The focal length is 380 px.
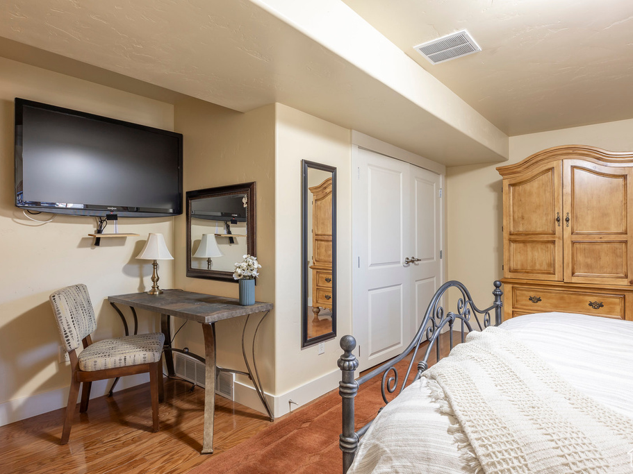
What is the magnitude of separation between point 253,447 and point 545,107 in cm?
349

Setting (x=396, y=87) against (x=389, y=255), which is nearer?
(x=396, y=87)

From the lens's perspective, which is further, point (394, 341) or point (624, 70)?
point (394, 341)

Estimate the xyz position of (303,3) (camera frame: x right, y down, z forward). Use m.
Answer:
(-0.06, -1.00, 1.62)

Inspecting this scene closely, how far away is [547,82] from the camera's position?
9.21 feet

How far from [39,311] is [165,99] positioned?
193 centimetres

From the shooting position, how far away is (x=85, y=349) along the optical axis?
2302 mm

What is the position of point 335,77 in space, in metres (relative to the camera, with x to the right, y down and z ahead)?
(0.10, -0.87, 2.08)

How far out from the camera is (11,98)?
2455 mm

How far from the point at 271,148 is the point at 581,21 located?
1838 millimetres

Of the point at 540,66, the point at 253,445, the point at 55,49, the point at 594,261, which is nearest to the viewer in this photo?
the point at 55,49

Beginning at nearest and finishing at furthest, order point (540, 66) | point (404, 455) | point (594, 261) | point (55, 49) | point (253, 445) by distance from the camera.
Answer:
point (404, 455)
point (55, 49)
point (253, 445)
point (540, 66)
point (594, 261)

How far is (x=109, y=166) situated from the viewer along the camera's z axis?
2.73m

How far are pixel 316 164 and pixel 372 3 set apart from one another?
113cm

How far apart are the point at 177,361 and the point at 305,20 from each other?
9.18ft

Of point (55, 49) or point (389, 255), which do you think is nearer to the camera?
point (55, 49)

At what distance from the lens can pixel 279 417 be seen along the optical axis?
247 cm

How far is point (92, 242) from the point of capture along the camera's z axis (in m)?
2.79

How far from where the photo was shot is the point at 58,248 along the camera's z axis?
262 centimetres

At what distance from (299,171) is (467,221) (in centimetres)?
280

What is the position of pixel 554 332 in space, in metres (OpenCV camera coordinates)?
(1.05, 0.42, 1.71)

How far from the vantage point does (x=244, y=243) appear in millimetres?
2726

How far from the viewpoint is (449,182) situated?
4.82 meters
